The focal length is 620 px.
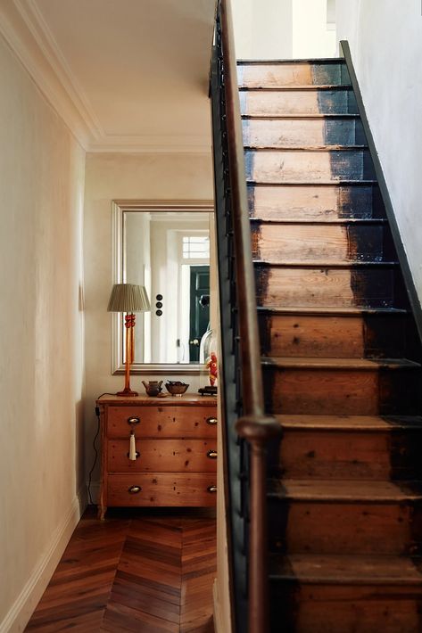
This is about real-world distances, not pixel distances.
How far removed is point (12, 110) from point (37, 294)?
0.95m

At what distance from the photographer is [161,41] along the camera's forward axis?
10.4 feet

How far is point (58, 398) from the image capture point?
3.88 metres

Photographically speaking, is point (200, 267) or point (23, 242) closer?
point (23, 242)

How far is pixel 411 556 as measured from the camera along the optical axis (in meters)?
1.93

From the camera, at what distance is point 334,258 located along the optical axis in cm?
281

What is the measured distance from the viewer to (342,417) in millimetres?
2242

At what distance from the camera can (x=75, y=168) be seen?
445 centimetres

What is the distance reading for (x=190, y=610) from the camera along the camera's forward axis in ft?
10.2

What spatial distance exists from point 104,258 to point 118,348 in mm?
721

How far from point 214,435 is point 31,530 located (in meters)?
1.56

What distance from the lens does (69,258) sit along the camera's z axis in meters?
4.23

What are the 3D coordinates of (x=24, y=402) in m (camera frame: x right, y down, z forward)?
(-0.92, 0.42, 3.04)

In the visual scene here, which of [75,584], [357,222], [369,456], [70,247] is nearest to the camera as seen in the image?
[369,456]

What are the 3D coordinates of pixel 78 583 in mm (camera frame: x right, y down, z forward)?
(-720, 1457, 3365)

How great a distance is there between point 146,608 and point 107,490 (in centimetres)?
138

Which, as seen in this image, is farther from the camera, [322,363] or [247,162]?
[247,162]

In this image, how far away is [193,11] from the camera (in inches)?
114

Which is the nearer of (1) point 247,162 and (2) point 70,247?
(1) point 247,162

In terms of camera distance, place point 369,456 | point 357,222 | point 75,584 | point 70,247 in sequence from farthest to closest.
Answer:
1. point 70,247
2. point 75,584
3. point 357,222
4. point 369,456

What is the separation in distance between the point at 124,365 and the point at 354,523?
10.3ft

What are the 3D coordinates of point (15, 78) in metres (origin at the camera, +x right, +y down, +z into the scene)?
(-0.93, -1.13, 2.94)

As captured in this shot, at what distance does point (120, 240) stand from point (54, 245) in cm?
119
